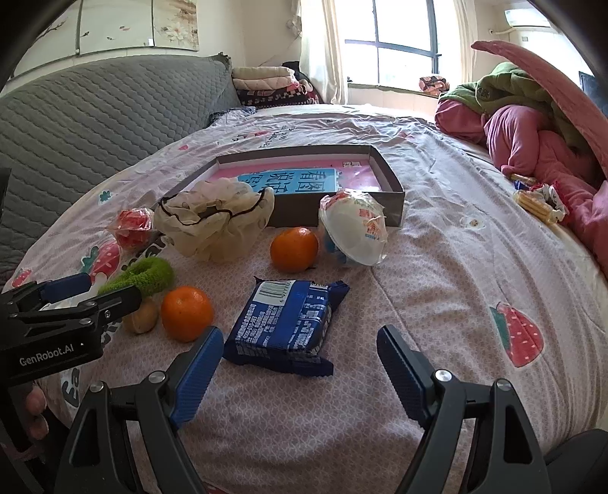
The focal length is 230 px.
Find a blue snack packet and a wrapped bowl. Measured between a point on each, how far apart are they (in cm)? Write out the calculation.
Blue snack packet: pixel (287, 325), depth ≈ 12.6 cm
Wrapped bowl: pixel (355, 232), depth ≈ 14.9 cm
Difference in the image plane ≈ 7.0 cm
Depth difference = 14.9 − 12.6 = 2.3 cm
Distance = √(difference in the image plane² + depth difference²) = √(7.0² + 2.3²) = 7.4 cm
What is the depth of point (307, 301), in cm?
13.5
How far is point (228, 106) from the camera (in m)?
1.370
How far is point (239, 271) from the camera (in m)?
0.191
